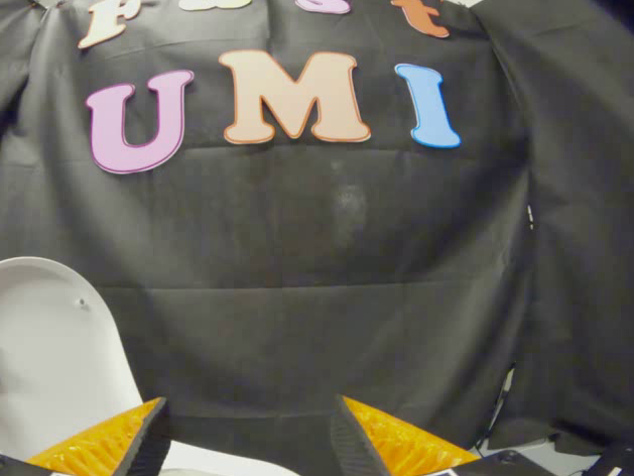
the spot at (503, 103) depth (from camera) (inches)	34.7
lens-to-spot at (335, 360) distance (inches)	28.5
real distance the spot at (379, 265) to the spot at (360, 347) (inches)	8.9
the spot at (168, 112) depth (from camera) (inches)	27.2
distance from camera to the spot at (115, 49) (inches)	26.9
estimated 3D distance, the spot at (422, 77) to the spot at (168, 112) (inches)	27.2
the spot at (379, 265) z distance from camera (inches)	30.6
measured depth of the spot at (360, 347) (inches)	29.2
